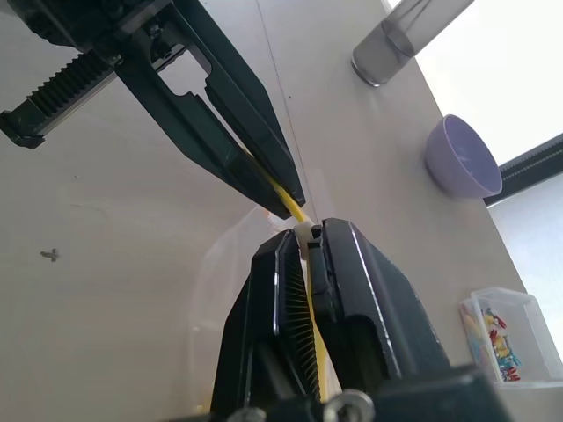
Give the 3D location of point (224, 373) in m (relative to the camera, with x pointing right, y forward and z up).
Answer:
(-0.010, 0.063, -0.029)

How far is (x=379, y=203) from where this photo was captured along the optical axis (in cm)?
41.7

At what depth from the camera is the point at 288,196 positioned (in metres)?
0.127

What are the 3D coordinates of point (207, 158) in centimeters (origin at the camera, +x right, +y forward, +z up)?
(-2.5, 12.0, 1.8)

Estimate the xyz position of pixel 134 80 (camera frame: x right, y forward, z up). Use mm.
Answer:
(-50, 119, 45)

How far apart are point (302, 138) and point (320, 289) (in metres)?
0.323

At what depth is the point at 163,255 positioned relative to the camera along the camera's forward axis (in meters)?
0.212

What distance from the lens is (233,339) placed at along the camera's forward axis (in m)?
0.066

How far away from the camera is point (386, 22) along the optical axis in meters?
0.493

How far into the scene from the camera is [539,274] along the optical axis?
0.697 m

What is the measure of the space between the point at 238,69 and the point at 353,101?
411mm

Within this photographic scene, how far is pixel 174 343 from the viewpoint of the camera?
0.192m

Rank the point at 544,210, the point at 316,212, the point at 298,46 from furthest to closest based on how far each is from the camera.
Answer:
the point at 544,210
the point at 298,46
the point at 316,212

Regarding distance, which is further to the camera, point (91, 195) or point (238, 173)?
point (91, 195)

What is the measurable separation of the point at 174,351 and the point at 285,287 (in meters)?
0.147

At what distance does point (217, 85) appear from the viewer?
0.116 metres

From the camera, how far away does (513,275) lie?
55.6cm

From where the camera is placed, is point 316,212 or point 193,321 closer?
point 193,321

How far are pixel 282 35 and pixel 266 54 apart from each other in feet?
0.231

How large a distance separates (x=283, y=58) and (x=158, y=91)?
1.136ft

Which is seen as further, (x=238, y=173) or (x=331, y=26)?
(x=331, y=26)

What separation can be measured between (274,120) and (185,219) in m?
0.129

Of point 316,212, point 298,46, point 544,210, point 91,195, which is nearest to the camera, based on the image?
point 91,195
